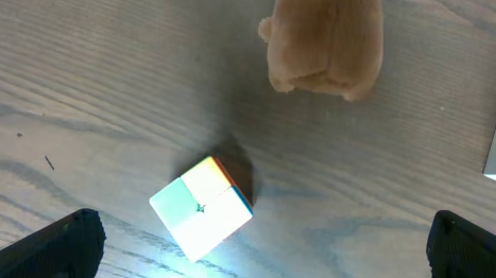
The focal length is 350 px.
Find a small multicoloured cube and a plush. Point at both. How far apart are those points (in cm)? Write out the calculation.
Small multicoloured cube: at (200, 205), depth ~ 22.3 cm
Plush: at (320, 32), depth ~ 22.5 cm
Offset in the image plane ~ 13.7 cm
Depth offset = 22.5 - 22.3 = 0.2 cm
Distance = sqrt(offset in the image plane**2 + depth offset**2) = sqrt(13.7**2 + 0.2**2) = 13.7 cm
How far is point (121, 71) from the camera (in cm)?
29.2
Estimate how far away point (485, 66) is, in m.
0.303
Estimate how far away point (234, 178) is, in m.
0.278
